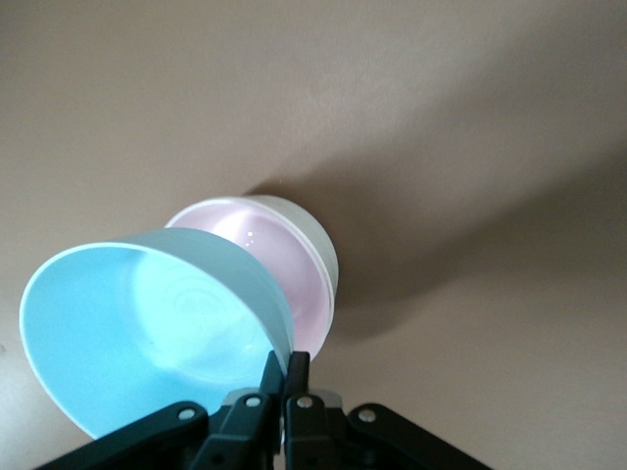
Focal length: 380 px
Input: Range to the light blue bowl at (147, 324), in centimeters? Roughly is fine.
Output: 20
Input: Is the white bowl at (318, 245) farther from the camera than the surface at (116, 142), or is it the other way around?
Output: surface at (116, 142)
